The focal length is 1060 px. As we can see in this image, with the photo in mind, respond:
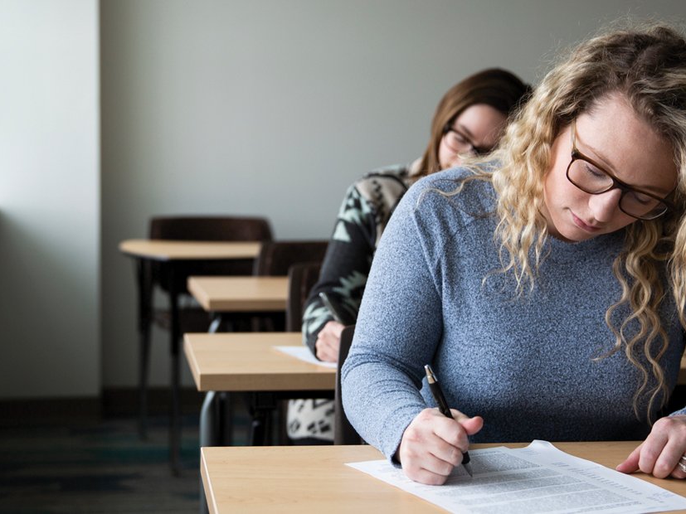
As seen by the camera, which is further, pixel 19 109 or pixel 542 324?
pixel 19 109

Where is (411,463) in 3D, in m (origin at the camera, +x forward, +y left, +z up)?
(1.24, -0.08, -0.24)

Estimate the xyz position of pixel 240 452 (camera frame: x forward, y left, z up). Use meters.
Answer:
(1.34, 0.13, -0.25)

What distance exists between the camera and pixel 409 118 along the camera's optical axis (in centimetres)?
529

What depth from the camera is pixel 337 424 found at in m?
1.77

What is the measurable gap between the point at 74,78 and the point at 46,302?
3.26ft

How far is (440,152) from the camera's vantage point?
262 cm

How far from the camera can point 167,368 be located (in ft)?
16.8

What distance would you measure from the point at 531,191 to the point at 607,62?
0.67 ft

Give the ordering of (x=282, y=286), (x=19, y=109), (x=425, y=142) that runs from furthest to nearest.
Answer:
(x=425, y=142), (x=19, y=109), (x=282, y=286)

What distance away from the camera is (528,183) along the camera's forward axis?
4.94ft

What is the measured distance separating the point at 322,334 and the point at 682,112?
37.9 inches

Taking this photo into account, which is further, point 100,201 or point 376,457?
point 100,201

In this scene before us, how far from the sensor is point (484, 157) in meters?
1.67

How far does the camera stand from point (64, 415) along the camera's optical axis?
4.67 meters

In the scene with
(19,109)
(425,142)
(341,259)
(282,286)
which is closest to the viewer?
(341,259)

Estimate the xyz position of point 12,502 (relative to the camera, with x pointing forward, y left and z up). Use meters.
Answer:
(3.41, 1.08, -0.81)

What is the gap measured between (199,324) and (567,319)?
273 centimetres

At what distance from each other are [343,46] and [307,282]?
108 inches

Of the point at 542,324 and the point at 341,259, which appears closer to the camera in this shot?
the point at 542,324

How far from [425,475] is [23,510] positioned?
2.46m

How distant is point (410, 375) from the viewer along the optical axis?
153 cm

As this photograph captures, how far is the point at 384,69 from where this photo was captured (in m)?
5.22
